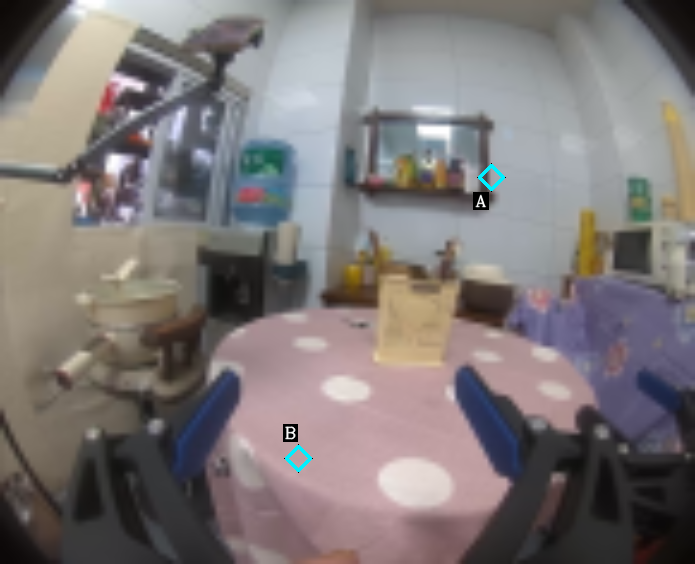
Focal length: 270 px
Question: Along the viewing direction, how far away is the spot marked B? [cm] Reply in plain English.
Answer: It's about 21.6 centimeters away.

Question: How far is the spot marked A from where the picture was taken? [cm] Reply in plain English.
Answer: It's about 125.7 centimeters away.

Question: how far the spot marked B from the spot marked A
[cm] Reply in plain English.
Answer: It comes to 157.4 centimeters.

